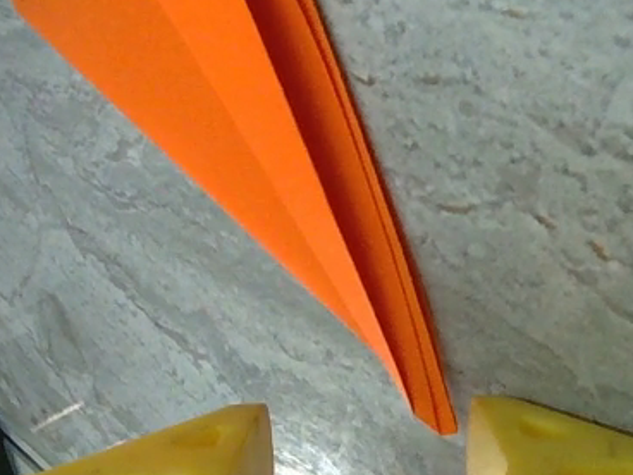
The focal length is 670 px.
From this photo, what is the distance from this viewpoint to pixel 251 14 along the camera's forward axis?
0.098 meters

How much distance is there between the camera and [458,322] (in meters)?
0.093

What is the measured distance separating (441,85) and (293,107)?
27 mm

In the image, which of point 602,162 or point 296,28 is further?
point 296,28

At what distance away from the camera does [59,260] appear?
0.202m

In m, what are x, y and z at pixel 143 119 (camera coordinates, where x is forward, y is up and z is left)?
(0.136, 0.024, 0.034)

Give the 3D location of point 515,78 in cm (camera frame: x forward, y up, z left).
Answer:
(7.3, 1.8, -2.2)

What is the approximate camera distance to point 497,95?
75 mm

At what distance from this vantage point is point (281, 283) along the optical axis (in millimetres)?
122

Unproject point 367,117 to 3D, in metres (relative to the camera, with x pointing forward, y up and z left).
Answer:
(0.091, 0.016, -0.007)

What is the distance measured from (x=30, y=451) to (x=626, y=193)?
318mm

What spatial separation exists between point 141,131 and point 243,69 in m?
0.042

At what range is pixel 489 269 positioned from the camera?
0.281 feet

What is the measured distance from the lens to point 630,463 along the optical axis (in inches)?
2.81

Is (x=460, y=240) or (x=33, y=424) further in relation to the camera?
(x=33, y=424)

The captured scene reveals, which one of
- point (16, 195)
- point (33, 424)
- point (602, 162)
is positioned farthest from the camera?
point (33, 424)

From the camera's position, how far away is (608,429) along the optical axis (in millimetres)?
81

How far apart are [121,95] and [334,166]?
62 millimetres

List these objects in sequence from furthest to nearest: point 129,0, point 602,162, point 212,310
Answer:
point 212,310 > point 129,0 > point 602,162

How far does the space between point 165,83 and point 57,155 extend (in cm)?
6.4

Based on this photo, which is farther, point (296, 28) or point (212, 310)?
point (212, 310)

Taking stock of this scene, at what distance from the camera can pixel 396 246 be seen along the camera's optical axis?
9.4 centimetres
